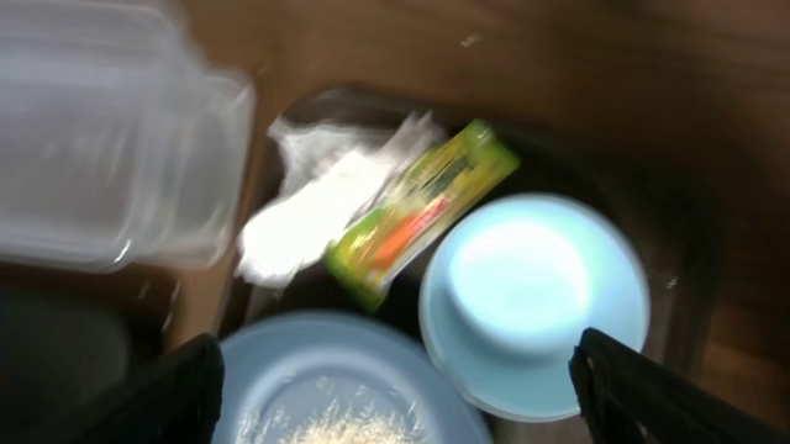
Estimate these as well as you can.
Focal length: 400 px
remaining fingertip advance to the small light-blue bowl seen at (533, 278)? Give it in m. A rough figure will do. Still 0.15 m.
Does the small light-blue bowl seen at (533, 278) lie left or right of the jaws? Hmm, right.
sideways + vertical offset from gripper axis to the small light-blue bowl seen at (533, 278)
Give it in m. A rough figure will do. Move the gripper 0.09 m to the right and 0.07 m down.
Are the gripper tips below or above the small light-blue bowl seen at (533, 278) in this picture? In the picture, the gripper tips are below the small light-blue bowl seen at (533, 278).
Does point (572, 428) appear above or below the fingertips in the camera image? In the camera image, point (572, 428) is below the fingertips.
